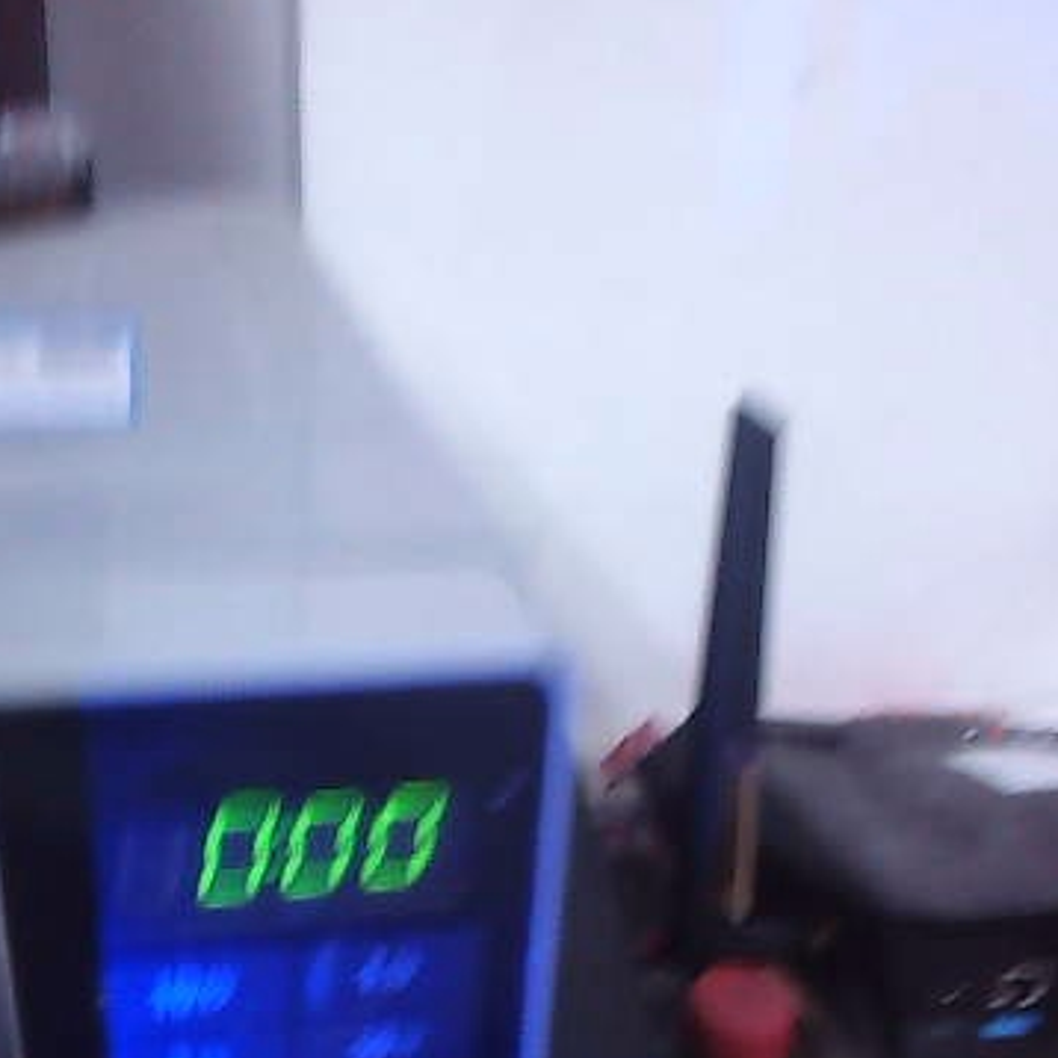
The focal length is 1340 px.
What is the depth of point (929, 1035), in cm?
40.3
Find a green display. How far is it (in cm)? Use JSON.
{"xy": [243, 843], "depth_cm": 18.0}
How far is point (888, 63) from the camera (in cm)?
53.8
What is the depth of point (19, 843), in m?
0.17
